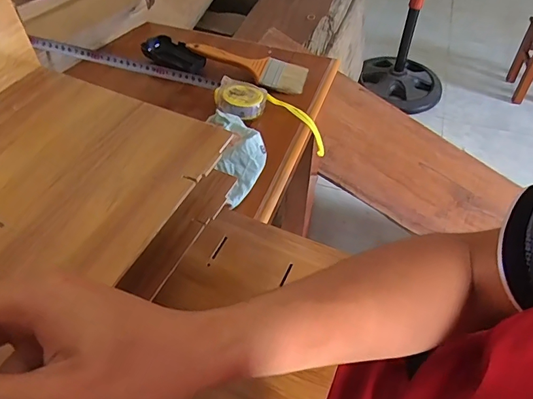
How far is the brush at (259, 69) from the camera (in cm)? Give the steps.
Opposite edges: (186, 45), (305, 83)
True span parallel to the image plane ≈ 19.0 cm
Span in the image = sqrt((305 - 186)^2 + (83 - 45)^2) = 125 px
Focal length ≈ 420 px
Distance from the camera = focal length * true span / span in the image = 420 * 19.0 / 125 = 63.8 cm
